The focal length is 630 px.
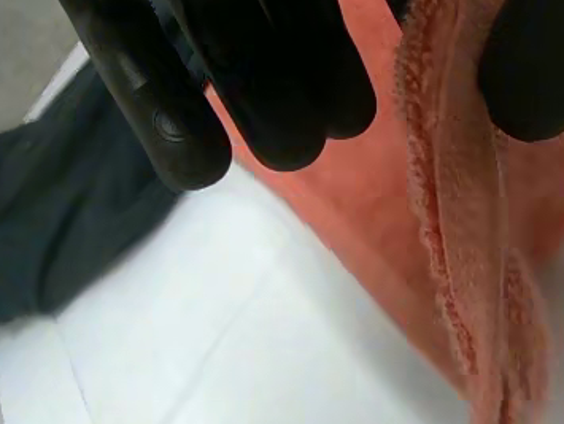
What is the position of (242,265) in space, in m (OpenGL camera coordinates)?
(-0.021, -0.029, -0.348)

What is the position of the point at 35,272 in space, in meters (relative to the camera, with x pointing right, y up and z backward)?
(-0.171, -0.042, -0.463)

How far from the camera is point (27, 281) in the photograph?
46.3cm

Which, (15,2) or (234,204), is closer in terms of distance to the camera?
(234,204)

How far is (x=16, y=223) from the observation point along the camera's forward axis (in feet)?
1.690

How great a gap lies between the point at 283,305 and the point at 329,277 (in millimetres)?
30

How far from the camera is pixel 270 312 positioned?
1.044 feet

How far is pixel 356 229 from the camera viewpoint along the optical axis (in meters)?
0.295

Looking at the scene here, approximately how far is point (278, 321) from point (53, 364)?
0.209m

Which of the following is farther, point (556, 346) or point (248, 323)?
point (248, 323)

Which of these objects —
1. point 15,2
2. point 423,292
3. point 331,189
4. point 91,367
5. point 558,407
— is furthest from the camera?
point 15,2

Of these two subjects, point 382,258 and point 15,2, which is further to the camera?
point 15,2

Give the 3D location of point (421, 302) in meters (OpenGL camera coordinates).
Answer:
(0.059, -0.038, -0.258)

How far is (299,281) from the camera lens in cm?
31.2

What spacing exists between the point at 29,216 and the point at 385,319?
0.350 meters

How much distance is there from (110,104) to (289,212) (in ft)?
0.637

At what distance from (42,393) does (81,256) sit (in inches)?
3.72

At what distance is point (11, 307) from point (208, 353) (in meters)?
0.200

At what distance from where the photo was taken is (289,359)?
11.66 inches

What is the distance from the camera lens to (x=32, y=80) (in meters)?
0.759

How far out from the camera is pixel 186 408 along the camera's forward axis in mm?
333

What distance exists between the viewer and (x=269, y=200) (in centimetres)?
35.3

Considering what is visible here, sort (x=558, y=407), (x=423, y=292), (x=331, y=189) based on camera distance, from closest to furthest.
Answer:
(x=558, y=407) → (x=423, y=292) → (x=331, y=189)
